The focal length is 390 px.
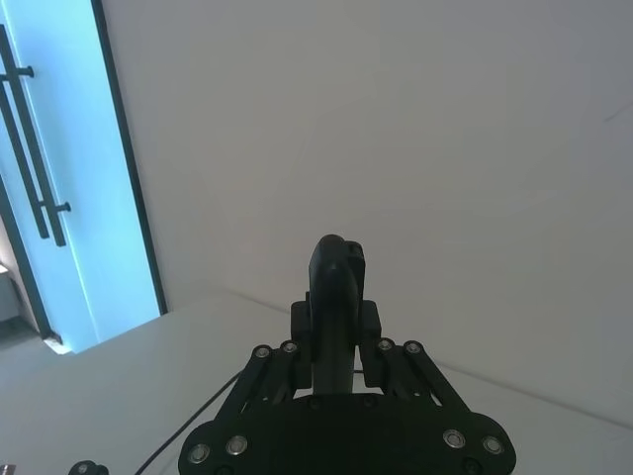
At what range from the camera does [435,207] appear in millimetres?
515

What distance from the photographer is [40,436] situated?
522mm

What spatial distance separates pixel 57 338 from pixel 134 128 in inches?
67.17

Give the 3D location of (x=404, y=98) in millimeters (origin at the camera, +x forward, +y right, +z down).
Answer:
(502, 111, -180)

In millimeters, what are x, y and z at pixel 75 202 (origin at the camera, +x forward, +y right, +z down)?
(1412, -889, -129)

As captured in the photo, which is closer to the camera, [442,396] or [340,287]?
[442,396]

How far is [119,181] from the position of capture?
44.43 inches

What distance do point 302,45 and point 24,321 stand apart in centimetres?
260.9

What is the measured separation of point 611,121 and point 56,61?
138.3 centimetres

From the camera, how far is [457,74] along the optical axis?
0.451 m

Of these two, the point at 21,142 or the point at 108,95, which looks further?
the point at 21,142

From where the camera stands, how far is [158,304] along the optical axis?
1.218 meters

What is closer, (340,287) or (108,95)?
(340,287)

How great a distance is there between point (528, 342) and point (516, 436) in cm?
11.6

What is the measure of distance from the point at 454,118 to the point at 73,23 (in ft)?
3.496

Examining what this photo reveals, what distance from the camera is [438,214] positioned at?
0.517 meters

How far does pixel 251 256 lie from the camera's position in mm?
837

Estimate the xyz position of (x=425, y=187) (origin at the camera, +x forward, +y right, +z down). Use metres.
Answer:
(0.516, 0.143, -0.066)

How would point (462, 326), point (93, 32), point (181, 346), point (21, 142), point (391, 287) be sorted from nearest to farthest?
point (462, 326), point (391, 287), point (181, 346), point (93, 32), point (21, 142)

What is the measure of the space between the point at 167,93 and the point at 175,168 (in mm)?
170

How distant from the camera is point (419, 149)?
1.665 feet

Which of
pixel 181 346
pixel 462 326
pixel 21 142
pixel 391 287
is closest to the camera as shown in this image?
pixel 462 326

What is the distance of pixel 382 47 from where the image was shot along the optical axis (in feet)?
1.643
